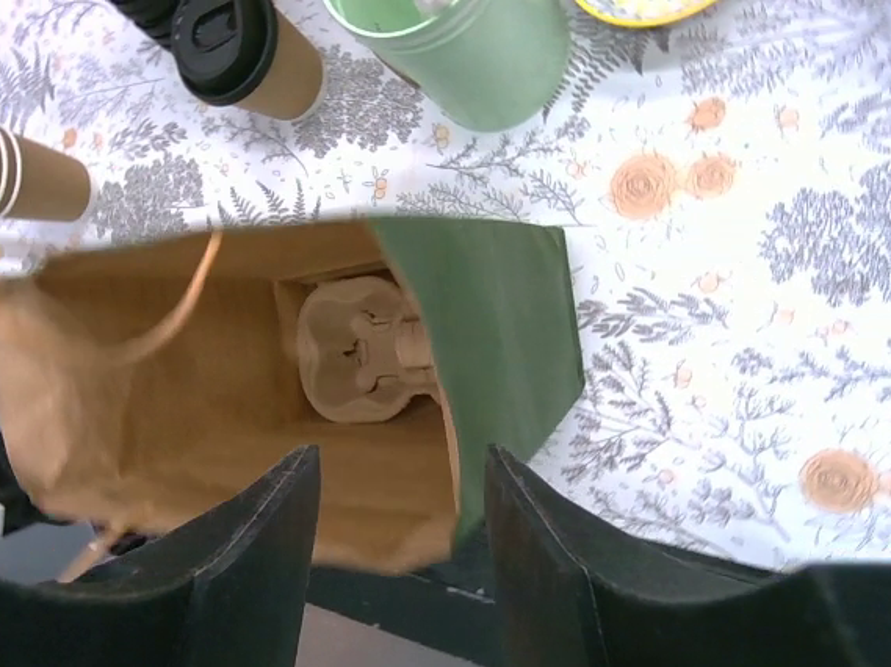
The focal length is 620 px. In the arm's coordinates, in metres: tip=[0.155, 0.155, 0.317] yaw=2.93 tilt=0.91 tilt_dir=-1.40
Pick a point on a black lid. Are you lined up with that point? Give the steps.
Black lid: at (223, 38)
Going straight down, the gripper lands at: (604, 390)
Offset right in the picture ≈ -0.236 m
Offset up in the picture ≈ 0.243 m
Picture right, in the arm's axes = (cos(yaw), sin(yaw)) = (cos(2.93), sin(2.93)) = (-0.978, 0.210)
Picture up, in the arm's axes = (-sin(yaw), cos(yaw)) = (-0.210, -0.978)
Move = offset right × picture right + offset up × picture up = -0.236 × (-0.978, 0.210) + 0.243 × (-0.210, -0.978) = (0.180, -0.287) m
Target = tip + move = (0.155, 0.155) + (0.180, -0.287) = (0.335, -0.132) m
Distance to move = √(0.180² + (-0.287)²) = 0.339 m
Lined up (within 0.02 m)? 0.339 ≥ 0.02, so no
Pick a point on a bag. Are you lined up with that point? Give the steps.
Bag: at (149, 374)
Going straight down, the gripper lands at: (604, 390)
Offset right in the picture ≈ -0.219 m
Offset up in the picture ≈ 0.014 m
Picture right, in the arm's axes = (cos(yaw), sin(yaw)) = (cos(2.93), sin(2.93)) = (-0.978, 0.210)
Picture up, in the arm's axes = (-sin(yaw), cos(yaw)) = (-0.210, -0.978)
Move = offset right × picture right + offset up × picture up = -0.219 × (-0.978, 0.210) + 0.014 × (-0.210, -0.978) = (0.211, -0.060) m
Target = tip + move = (0.155, 0.155) + (0.211, -0.060) = (0.366, 0.095) m
Distance to move = √(0.211² + (-0.060)²) = 0.219 m
Lined up (within 0.02 m)? 0.219 ≥ 0.02, so no
